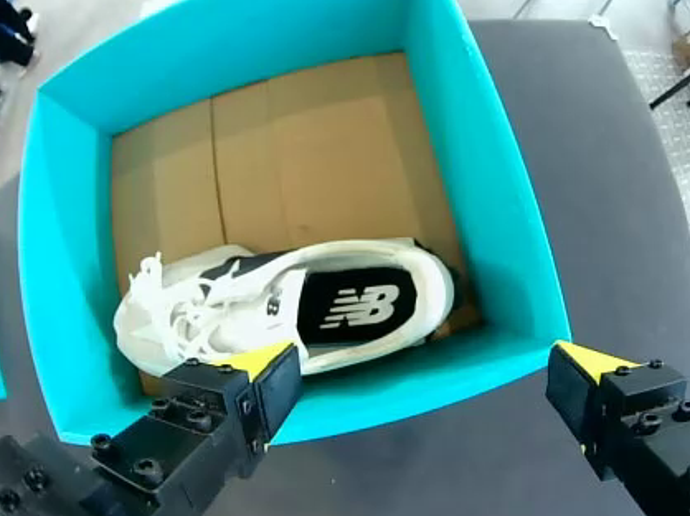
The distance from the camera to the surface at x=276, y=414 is 9.9 centimetres.
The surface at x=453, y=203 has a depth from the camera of 29.2 centimetres.
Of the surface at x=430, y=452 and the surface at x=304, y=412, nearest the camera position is the surface at x=304, y=412.
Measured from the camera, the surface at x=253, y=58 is 28.3 centimetres away.
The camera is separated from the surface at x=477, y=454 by 28.3 centimetres.
